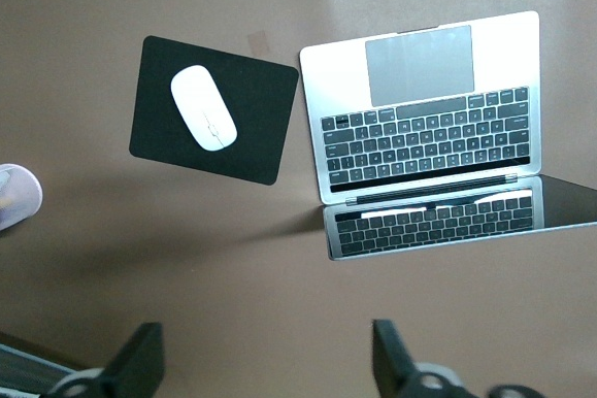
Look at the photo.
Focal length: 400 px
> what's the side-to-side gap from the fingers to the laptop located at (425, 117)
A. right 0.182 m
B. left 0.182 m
A
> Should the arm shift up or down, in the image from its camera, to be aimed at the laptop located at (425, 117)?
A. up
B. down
A
